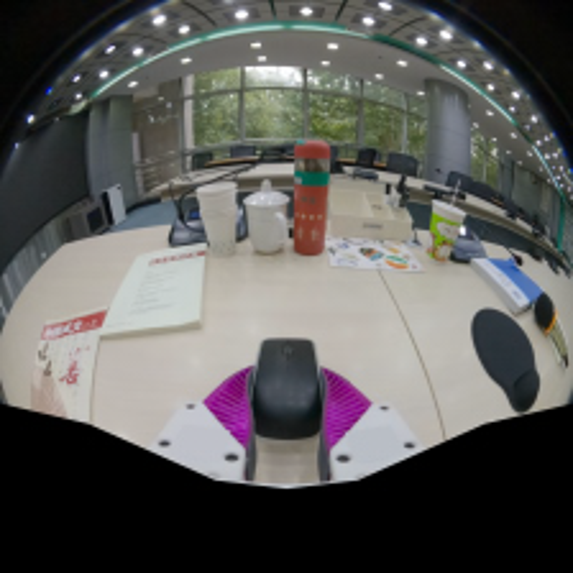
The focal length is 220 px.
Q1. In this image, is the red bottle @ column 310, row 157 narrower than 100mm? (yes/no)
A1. yes

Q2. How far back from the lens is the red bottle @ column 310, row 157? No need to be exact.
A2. 0.34m

